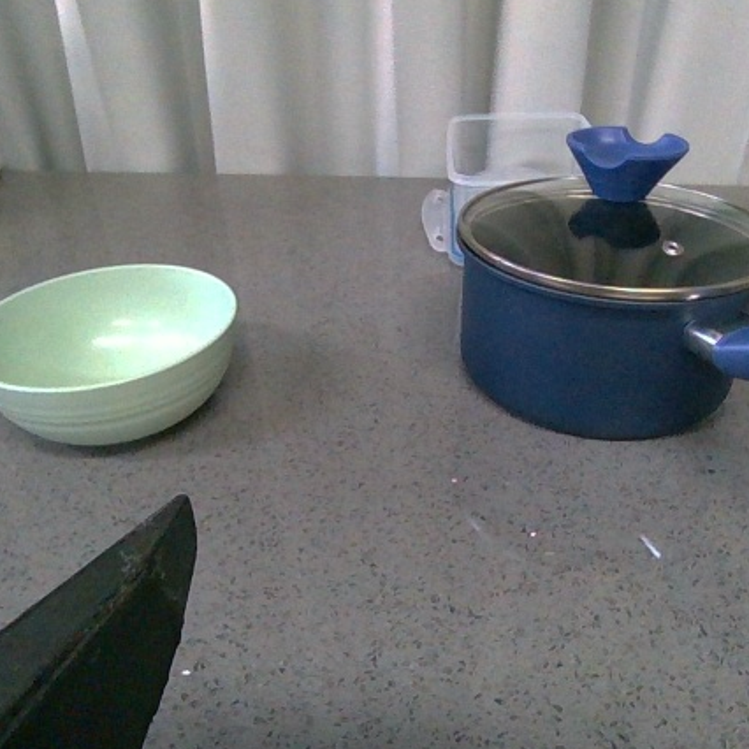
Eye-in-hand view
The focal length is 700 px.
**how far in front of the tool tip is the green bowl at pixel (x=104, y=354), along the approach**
0.289 m forward.

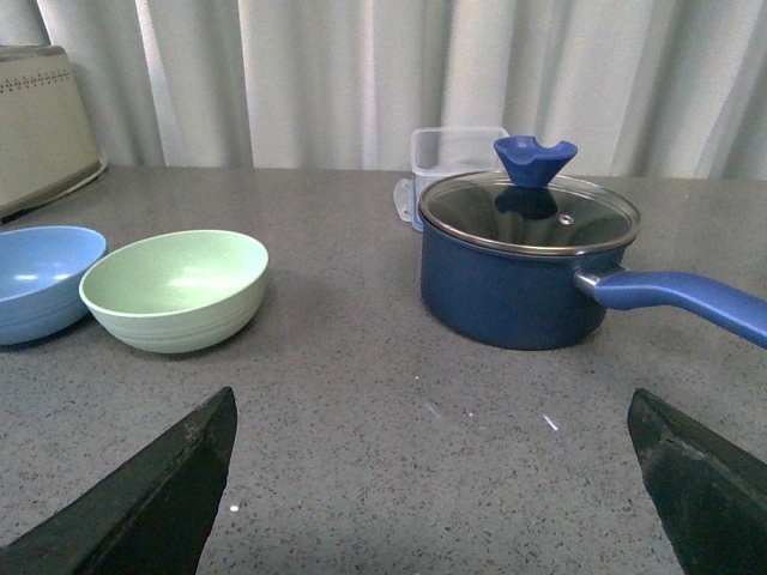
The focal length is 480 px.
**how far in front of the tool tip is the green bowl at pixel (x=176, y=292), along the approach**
0.287 m forward.

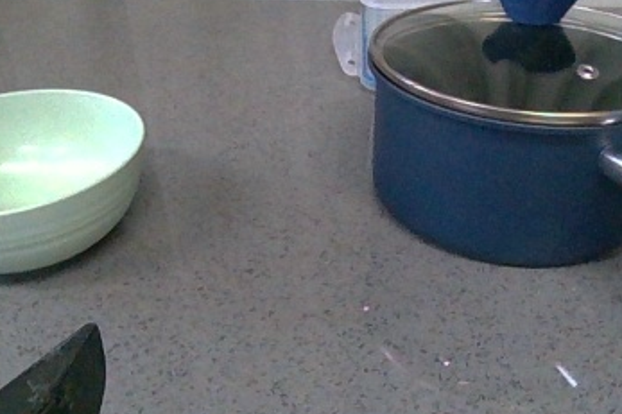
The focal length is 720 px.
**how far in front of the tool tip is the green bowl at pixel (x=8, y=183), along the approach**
0.287 m forward.

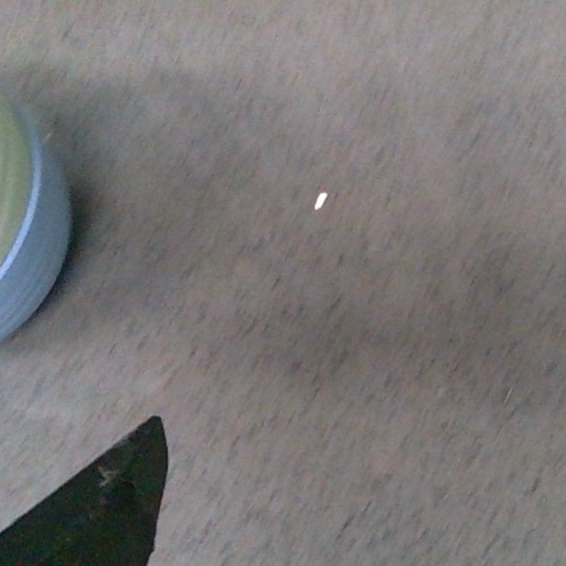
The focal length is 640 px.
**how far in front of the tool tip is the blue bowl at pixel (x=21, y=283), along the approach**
0.156 m forward.

